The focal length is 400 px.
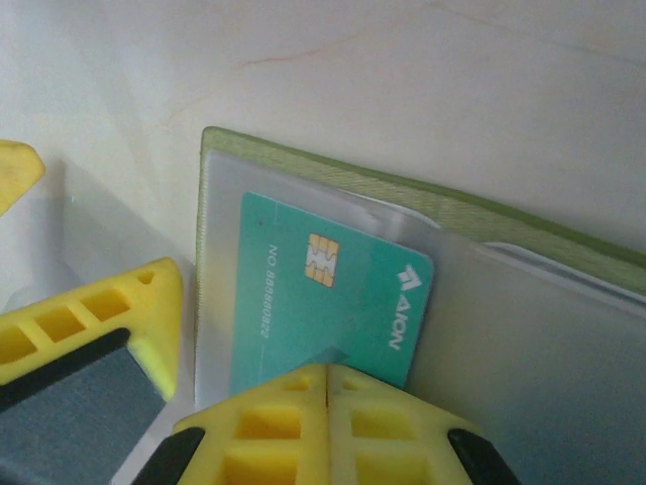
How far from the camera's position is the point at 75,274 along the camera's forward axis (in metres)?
0.200

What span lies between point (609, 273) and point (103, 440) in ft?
0.388

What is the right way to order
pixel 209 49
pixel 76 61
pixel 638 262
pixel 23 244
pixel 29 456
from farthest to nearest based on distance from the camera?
pixel 23 244, pixel 76 61, pixel 209 49, pixel 29 456, pixel 638 262

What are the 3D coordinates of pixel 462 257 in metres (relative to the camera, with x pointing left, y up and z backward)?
(-0.028, -0.003, -0.079)

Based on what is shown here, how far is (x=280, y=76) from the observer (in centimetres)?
9.8

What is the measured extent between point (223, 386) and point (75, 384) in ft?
0.201

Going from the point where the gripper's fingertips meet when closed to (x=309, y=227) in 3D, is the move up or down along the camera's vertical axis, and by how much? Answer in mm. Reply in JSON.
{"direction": "up", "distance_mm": 37}

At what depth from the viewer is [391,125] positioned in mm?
83

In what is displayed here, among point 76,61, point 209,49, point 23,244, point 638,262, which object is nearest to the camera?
point 638,262

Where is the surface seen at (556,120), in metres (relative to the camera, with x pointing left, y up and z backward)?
(-0.039, 0.020, -0.066)

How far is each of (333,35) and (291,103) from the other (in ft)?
0.061

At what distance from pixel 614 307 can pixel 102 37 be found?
0.556ft

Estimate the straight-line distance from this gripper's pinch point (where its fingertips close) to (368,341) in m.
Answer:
0.014

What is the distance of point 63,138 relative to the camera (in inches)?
6.91

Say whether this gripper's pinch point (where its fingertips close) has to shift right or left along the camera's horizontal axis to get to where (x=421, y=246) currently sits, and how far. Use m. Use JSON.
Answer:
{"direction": "right", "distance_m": 0.020}

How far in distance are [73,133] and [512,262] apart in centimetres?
17.8

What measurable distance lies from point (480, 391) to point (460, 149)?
0.050 metres

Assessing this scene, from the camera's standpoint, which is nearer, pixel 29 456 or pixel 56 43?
pixel 29 456

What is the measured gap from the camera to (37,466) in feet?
0.285

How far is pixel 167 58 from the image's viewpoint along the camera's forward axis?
0.121m

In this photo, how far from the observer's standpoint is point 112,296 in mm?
109

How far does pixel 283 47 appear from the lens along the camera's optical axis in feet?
0.312

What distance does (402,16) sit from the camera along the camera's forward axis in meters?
0.077

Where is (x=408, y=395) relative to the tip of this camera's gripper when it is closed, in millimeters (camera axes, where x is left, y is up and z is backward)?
(-15, 4, 18)

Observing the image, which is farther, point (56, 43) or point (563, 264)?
point (56, 43)

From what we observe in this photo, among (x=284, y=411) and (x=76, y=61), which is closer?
(x=284, y=411)

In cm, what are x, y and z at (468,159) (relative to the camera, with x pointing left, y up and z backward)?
(-2.8, 1.6, -7.5)
